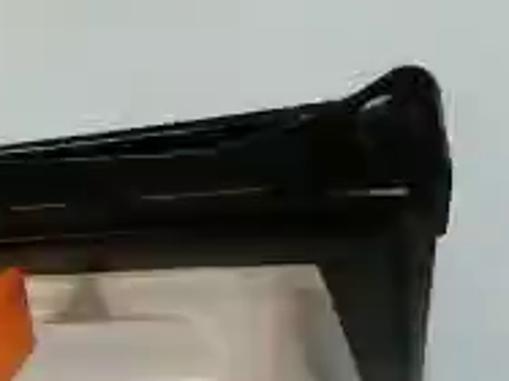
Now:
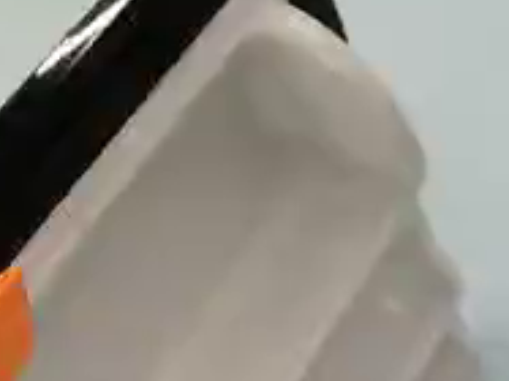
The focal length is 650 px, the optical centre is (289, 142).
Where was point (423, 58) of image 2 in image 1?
out of view
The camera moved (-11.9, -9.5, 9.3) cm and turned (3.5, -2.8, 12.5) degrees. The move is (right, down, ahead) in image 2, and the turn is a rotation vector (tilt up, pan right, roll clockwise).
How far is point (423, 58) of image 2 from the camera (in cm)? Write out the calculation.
In image 1: out of view, so can't triangulate
Depth ~ 122.2 cm
